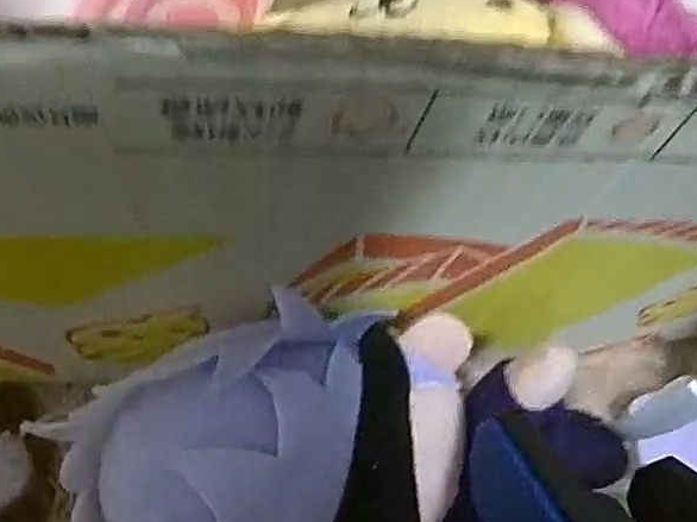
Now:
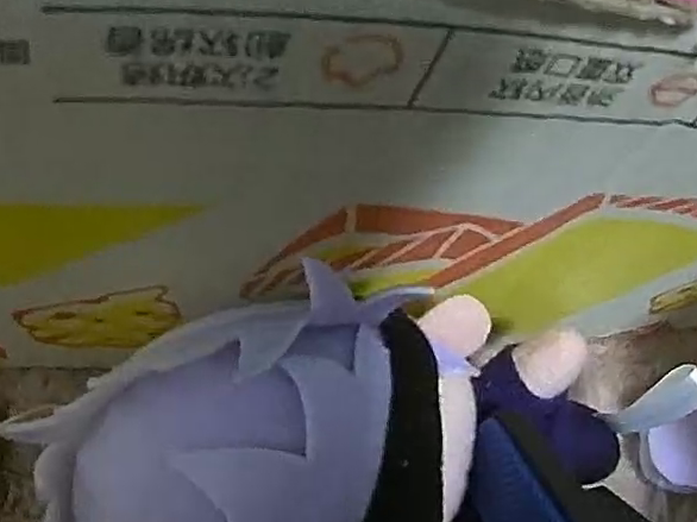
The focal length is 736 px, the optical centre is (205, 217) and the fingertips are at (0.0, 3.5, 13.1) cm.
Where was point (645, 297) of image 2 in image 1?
[633, 310]
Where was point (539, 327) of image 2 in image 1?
[532, 340]
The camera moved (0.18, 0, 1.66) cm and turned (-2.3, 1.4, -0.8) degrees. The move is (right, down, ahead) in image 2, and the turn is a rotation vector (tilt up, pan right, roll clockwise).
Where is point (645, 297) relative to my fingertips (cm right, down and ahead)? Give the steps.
In image 1: (633, 310)
Lens distortion: noticeable, but triangulation still works here
Without the rotation = (633, 310) rotated by (2.3, -1.4, 0.8) degrees = (606, 285)
Shift in x = 606 - 645 = -39 px
Pixels from centre = 606 - 205 = 401 px
Depth = (focal length * move right - pixels from centre * move ahead) / shift = (736 * 0.18 - 401 * 1.66) / (-39) = (132.48 - 665.66) / (-39) = -533.18 / (-39) = 13.7 cm
Right of the camera ≈ 9.4 cm
Down from the camera ≈ 1.7 cm
From the fingertips = (right, down, depth) - fingertips = (9.4, 1.7, 13.7) - (0.0, 3.5, 13.1) = (9.4, -1.8, 0.6) cm
Between the fingers? no
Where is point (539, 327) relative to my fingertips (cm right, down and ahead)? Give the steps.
In image 1: (532, 340)
Lens distortion: too large to triangulate
Depth ≈ 14.0 cm
Right of the camera ≈ 6.9 cm
Down from the camera ≈ 2.3 cm
From the fingertips = (right, down, depth) - fingertips = (6.9, 2.3, 14.0) - (0.0, 3.5, 13.1) = (6.9, -1.2, 0.9) cm
Between the fingers? no
